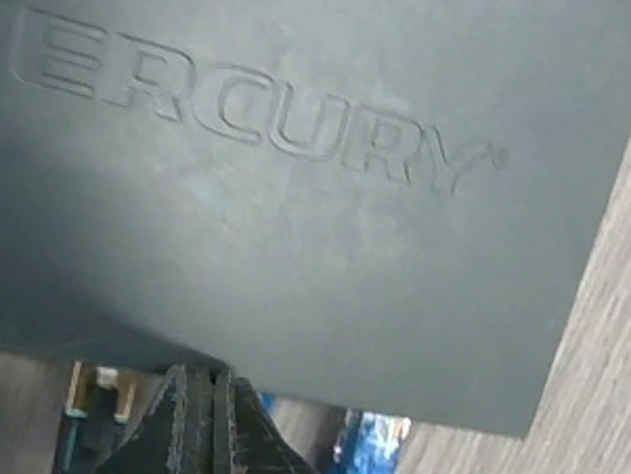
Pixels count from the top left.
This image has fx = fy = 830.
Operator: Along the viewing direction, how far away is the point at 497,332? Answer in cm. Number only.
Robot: 16.7
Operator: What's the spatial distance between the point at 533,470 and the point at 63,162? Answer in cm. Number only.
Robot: 14.1
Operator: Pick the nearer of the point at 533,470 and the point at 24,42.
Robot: point at 24,42
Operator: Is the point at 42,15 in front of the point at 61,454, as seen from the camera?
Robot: yes
